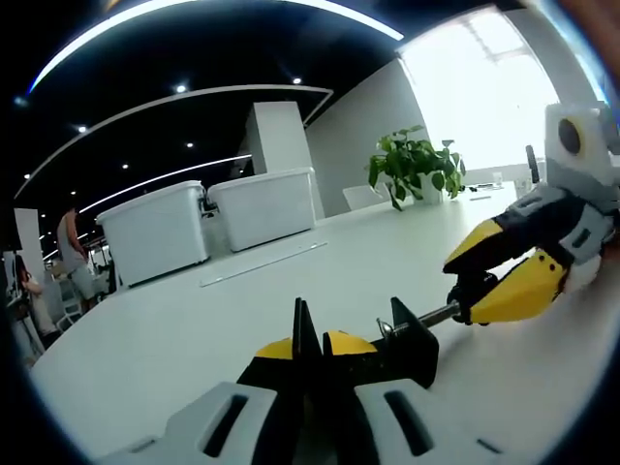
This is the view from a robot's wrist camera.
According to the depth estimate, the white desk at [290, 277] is 12.3 in from the camera.
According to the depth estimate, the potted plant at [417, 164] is 25.0 in from the camera.
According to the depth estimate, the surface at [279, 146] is 109.6 in from the camera.
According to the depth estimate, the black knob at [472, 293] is 3.3 in from the camera.
